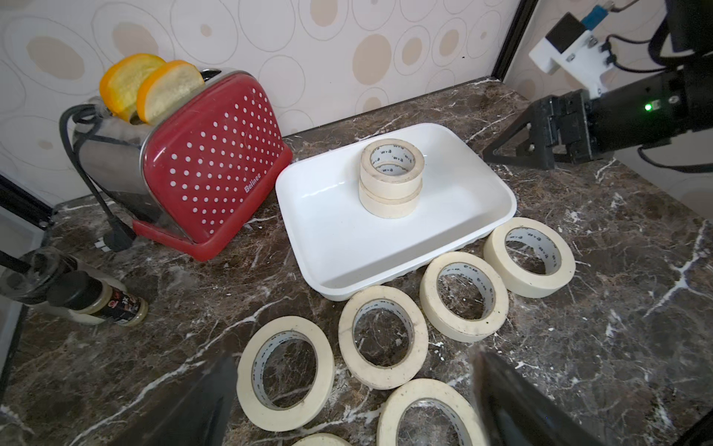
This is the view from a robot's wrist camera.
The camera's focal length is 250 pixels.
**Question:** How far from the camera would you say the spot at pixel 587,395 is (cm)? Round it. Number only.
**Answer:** 31

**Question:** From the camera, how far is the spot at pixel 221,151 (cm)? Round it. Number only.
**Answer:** 37

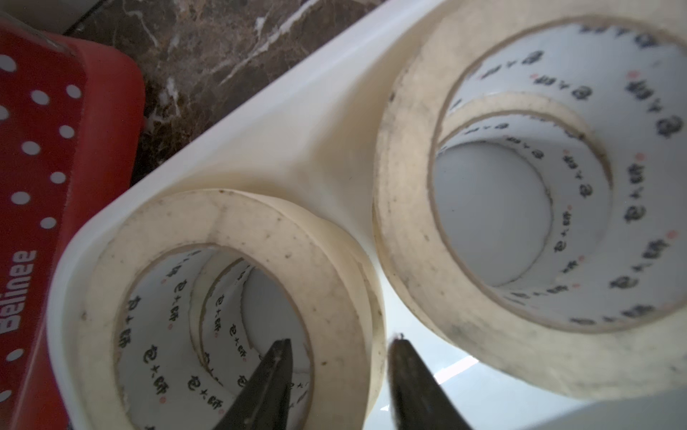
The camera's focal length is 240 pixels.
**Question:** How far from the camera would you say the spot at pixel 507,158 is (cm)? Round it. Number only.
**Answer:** 13

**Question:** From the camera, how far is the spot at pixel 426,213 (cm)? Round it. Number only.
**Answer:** 7

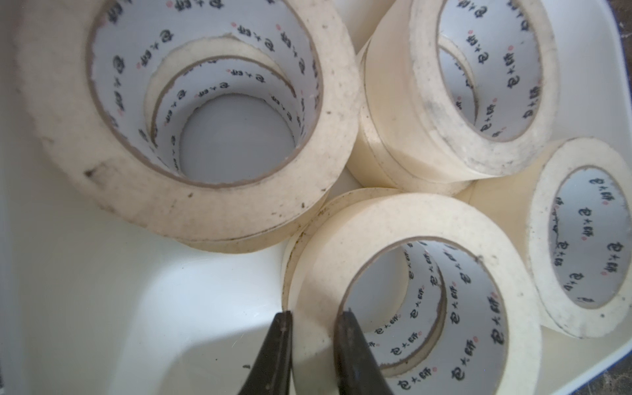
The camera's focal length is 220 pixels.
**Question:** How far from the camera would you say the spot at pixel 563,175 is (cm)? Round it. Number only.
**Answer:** 13

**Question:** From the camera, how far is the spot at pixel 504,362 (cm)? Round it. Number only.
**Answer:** 10

